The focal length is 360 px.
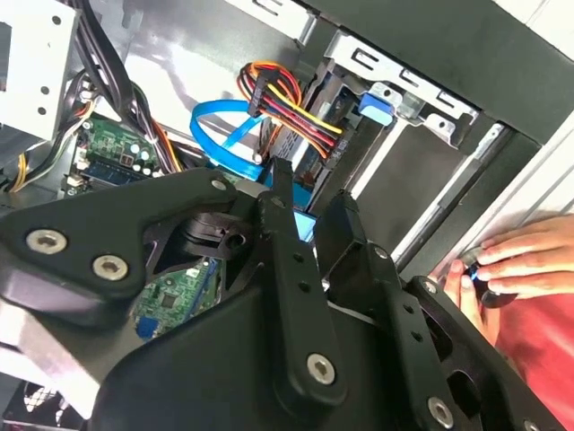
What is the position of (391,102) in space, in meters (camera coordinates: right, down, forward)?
(0.053, -0.055, 0.177)

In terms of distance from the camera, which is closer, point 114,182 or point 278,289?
point 278,289

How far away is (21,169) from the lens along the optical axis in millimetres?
299

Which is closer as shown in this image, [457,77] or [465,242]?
[457,77]

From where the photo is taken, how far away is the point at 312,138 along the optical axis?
18.6 centimetres

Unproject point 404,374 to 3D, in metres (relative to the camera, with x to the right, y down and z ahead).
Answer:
(0.025, 0.033, 0.073)

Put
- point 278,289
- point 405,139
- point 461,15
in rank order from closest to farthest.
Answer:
point 278,289, point 461,15, point 405,139

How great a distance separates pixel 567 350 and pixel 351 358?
706 mm

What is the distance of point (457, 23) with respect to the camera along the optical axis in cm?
14.5

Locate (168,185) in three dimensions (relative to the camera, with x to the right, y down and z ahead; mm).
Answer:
(-32, -8, 97)

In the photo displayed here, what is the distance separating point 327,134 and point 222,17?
177 mm

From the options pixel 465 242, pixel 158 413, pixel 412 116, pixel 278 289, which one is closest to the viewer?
pixel 158 413

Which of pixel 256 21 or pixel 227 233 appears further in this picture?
pixel 256 21

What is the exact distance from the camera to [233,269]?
115 mm

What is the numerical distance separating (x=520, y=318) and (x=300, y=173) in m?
0.664

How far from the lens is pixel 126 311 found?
0.067 m

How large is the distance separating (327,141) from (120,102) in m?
0.127

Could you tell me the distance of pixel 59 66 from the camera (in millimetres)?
151

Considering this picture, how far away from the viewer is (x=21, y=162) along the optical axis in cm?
29.4

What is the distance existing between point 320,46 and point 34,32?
118mm

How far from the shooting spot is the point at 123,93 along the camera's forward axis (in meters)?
0.203

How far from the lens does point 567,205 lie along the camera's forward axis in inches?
16.70

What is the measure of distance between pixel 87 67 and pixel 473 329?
9.01 inches
